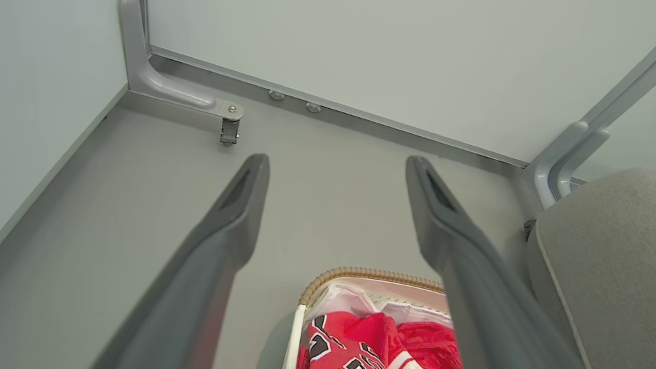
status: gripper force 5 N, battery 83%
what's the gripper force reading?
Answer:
5 N
Compute the depth difference, the point at (x=622, y=358) minus the spot at (x=363, y=360). A rough figure will do.
Answer:
about 10 cm
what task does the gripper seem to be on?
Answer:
probably picking up or dropping off fabric items
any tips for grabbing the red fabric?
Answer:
pinch a raised fold, then lift slowly
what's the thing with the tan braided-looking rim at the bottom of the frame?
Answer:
a basket or bin
